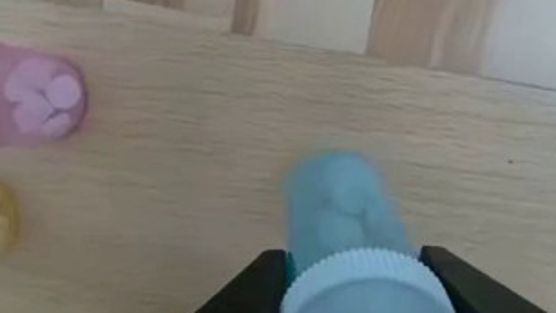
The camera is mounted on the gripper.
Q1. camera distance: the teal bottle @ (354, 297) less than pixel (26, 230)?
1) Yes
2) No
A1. 1

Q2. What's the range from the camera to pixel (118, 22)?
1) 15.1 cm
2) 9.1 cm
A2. 1

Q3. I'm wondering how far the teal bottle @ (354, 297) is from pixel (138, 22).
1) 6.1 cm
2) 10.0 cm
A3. 2

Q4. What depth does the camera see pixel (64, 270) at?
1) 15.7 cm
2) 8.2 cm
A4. 1

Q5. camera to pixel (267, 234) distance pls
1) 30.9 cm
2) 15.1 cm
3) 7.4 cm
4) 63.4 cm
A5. 2

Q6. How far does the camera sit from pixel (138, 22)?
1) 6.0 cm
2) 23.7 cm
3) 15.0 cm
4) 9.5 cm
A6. 3

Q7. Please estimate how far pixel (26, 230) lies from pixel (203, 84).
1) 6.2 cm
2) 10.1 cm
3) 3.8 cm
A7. 1

